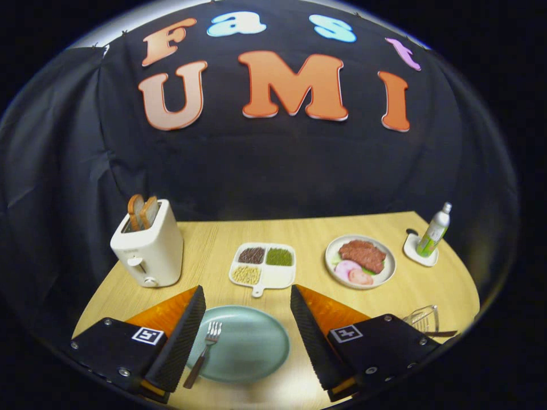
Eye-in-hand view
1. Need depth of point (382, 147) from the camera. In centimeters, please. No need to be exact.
Approx. 62 centimeters
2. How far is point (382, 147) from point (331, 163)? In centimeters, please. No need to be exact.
Approx. 24 centimeters
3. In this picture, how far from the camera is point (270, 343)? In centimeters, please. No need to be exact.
Approx. 25 centimeters
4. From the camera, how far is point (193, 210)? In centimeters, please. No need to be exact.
Approx. 77 centimeters
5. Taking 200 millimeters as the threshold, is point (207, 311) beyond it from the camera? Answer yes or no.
Yes
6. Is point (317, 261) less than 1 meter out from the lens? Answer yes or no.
Yes
